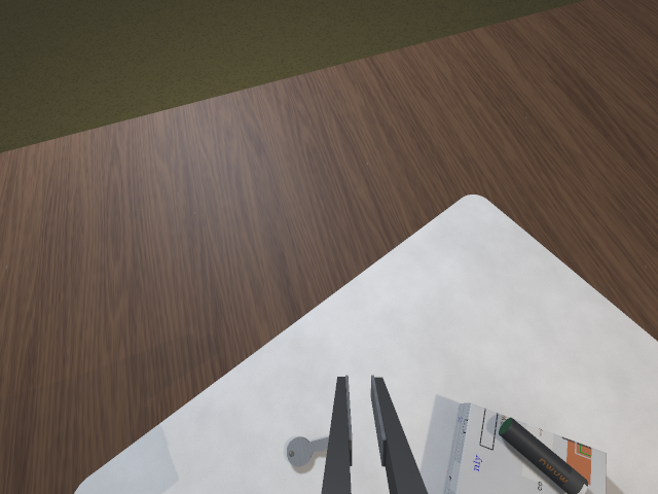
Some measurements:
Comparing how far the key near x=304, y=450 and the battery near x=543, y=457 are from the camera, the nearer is the battery.
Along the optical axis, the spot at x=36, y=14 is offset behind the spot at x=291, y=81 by 138.3 cm.
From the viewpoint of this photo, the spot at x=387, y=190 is 34.9 cm away.
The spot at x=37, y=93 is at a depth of 152.6 cm.
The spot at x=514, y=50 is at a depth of 43.2 cm.
